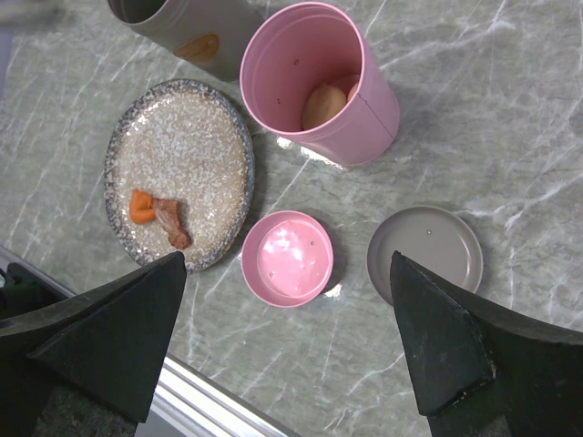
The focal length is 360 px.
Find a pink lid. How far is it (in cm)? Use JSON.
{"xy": [286, 258], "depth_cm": 43.7}
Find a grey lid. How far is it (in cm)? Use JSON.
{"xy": [424, 254], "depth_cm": 37.7}
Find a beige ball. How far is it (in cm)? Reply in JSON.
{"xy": [322, 105], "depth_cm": 38.7}
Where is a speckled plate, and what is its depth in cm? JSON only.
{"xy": [182, 146], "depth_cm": 50.9}
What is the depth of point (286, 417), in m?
0.446
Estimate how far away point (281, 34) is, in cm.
30.4
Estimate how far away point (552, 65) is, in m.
0.337
